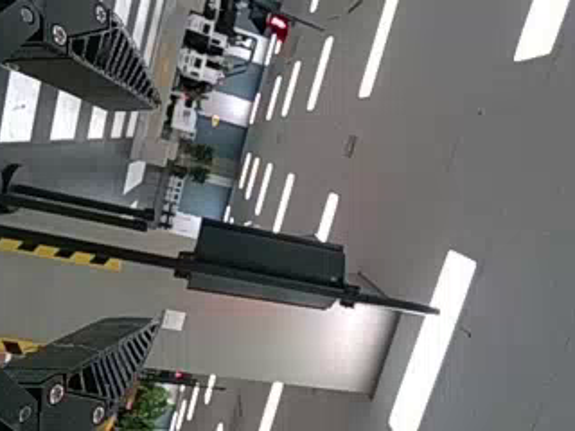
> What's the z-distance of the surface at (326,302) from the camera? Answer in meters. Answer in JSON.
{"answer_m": 1.86}
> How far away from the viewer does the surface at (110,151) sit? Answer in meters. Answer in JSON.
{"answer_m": 4.73}
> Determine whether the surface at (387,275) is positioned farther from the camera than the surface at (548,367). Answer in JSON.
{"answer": true}
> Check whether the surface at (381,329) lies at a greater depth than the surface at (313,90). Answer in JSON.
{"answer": false}
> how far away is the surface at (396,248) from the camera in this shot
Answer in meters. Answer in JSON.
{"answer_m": 3.00}
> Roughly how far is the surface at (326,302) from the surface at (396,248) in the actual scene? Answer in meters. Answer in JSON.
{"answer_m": 1.33}
